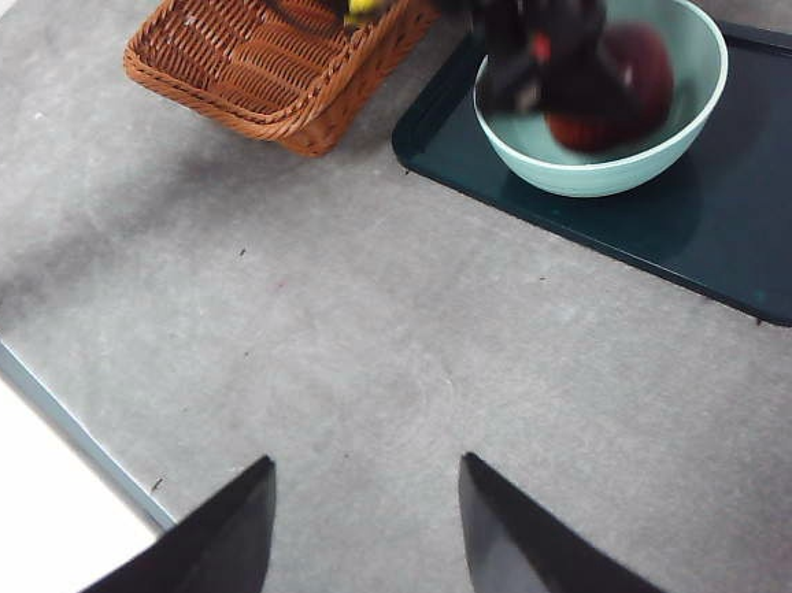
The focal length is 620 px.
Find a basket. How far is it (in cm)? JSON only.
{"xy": [276, 81], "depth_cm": 46.5}
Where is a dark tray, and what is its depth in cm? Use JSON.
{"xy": [707, 226], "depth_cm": 31.7}
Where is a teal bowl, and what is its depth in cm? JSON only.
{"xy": [696, 41], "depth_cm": 30.7}
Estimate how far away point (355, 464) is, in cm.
32.7
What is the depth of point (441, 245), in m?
0.37
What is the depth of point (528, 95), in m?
0.30
